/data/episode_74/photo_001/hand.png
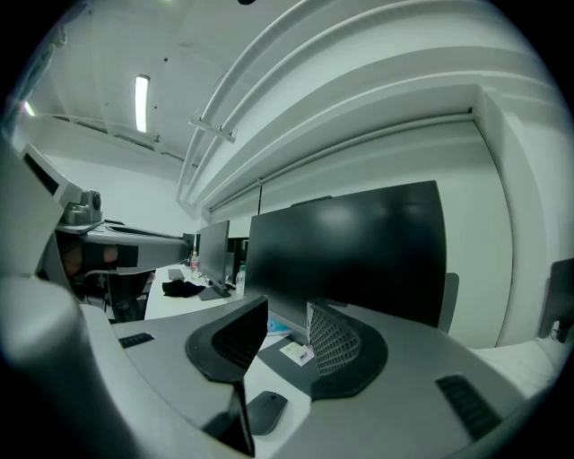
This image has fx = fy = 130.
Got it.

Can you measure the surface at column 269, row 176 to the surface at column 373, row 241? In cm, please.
around 122.4 centimeters
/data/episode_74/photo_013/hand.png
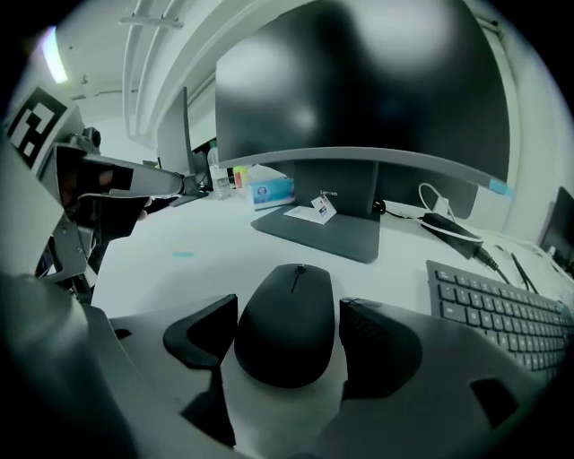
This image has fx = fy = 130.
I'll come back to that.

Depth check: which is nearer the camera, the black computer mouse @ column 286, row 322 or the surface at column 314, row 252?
the black computer mouse @ column 286, row 322
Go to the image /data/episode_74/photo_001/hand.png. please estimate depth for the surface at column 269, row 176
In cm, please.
around 125.9 centimeters
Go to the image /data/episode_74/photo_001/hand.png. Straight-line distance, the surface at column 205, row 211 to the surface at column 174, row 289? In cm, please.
around 225.6 centimeters
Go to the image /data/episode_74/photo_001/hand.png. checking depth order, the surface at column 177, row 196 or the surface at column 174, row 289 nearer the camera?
the surface at column 174, row 289
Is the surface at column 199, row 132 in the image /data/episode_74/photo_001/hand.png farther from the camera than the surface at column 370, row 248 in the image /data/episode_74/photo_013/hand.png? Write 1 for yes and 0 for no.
1
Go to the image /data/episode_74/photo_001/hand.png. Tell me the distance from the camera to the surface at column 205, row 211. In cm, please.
around 248.9 centimeters
